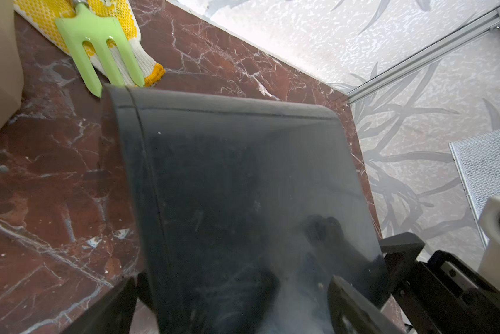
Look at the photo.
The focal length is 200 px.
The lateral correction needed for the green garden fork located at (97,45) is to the left.
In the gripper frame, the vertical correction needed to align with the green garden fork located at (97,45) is 11 cm up.
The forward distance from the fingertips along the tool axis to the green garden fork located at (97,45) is 22 cm.
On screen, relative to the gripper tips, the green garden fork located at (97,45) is higher.
